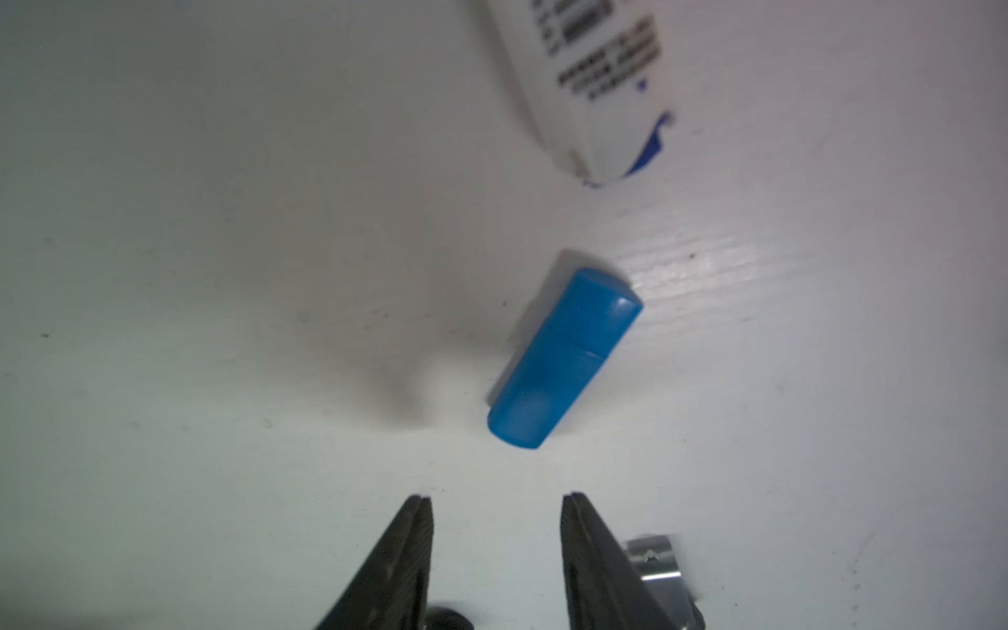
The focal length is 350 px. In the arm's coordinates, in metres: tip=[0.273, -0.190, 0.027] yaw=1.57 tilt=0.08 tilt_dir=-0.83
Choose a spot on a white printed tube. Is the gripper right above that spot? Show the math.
White printed tube: pixel (594, 93)
Spot straight below the gripper: (504, 453)
Gap right in the image ≈ 0.013 m
Gap up in the image ≈ 0.091 m
Image right, in the arm's axes = (cos(yaw), sin(yaw)) = (cos(1.57), sin(1.57)) = (0.001, 1.000)
Image up, in the arm's axes = (-sin(yaw), cos(yaw)) = (-1.000, 0.001)
Move = gap right × image right + gap up × image up = 0.013 × (0.001, 1.000) + 0.091 × (-1.000, 0.001) = (-0.091, 0.013) m
Target = tip + move = (0.273, -0.190) + (-0.091, 0.013) = (0.182, -0.177) m
Length of the move = √((-0.091)² + 0.013²) = 0.092 m
Lined up (within 0.02 m)? 0.092 ≥ 0.02, so no
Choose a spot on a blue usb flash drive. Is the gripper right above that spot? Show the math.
Blue usb flash drive: pixel (565, 358)
Spot straight below the gripper: (504, 453)
Gap right in the image ≈ 0.015 m
Gap up in the image ≈ 0.038 m
Image right, in the arm's axes = (cos(yaw), sin(yaw)) = (cos(1.57), sin(1.57)) = (0.001, 1.000)
Image up, in the arm's axes = (-sin(yaw), cos(yaw)) = (-1.000, 0.001)
Move = gap right × image right + gap up × image up = 0.015 × (0.001, 1.000) + 0.038 × (-1.000, 0.001) = (-0.038, 0.015) m
Target = tip + move = (0.273, -0.190) + (-0.038, 0.015) = (0.235, -0.175) m
Length of the move = √((-0.038)² + 0.015²) = 0.041 m
Lined up (within 0.02 m)? 0.041 ≥ 0.02, so no
